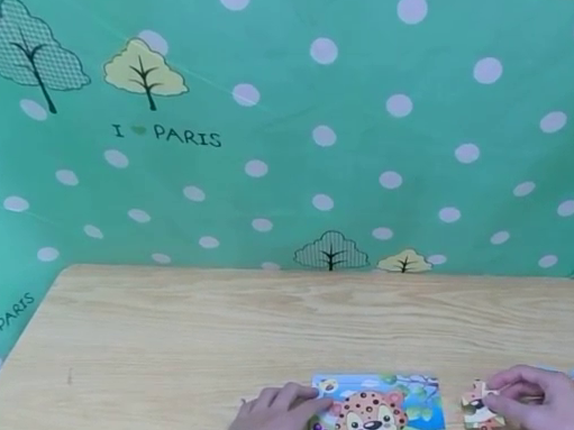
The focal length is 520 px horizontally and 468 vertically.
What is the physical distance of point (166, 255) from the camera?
759 mm

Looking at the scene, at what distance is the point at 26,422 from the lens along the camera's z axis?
59.2cm

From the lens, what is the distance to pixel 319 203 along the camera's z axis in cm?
64.7

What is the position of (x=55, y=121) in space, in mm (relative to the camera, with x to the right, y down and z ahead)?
(-251, -111, 609)

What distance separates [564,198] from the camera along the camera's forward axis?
0.620 m

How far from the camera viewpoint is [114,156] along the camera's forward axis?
61.9cm

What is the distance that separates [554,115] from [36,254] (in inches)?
26.70

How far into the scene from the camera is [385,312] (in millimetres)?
690

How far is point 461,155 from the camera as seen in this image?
567mm

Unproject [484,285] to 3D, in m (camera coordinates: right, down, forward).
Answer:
(0.281, 0.111, 0.717)

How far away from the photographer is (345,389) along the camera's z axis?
59.0 centimetres

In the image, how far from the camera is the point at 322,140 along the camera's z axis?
58.1 cm

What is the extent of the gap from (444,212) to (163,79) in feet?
1.177

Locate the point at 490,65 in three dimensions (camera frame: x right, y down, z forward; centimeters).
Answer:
(19.3, -15.5, 49.2)

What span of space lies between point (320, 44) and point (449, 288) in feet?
1.342

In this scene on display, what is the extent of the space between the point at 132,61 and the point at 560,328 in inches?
24.04
